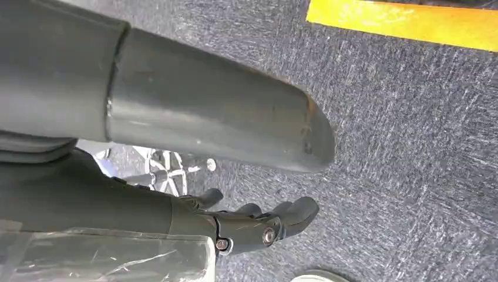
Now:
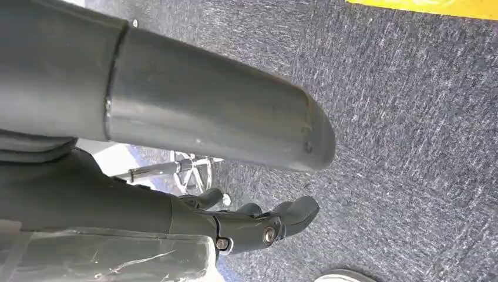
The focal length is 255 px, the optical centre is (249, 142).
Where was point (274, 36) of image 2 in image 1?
[243, 50]
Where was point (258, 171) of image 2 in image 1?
[233, 180]
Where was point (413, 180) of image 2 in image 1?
[371, 181]
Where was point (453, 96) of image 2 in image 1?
[399, 105]
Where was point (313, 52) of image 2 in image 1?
[279, 66]
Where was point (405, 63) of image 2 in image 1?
[359, 76]
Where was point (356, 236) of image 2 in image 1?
[325, 237]
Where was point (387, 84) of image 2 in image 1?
[345, 95]
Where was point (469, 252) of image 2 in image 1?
[420, 244]
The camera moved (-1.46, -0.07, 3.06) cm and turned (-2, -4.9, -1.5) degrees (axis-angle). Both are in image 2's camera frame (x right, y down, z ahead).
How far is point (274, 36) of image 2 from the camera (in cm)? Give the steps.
Match in image 1: (243, 50)
Lens distortion: small
Without the rotation = (243, 50) rotated by (2, 4.9, 1.5) degrees = (267, 40)
Shift in x = 267 - 274 = -7 px, too small to triangulate
Depth by eye ≈ 66.2 cm
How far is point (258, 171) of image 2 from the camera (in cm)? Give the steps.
Match in image 1: (233, 180)
Lens distortion: small
Without the rotation = (233, 180) rotated by (2, 4.9, 1.5) degrees = (254, 171)
Shift in x = 254 - 258 = -4 px, too small to triangulate
Depth by eye ≈ 78.1 cm
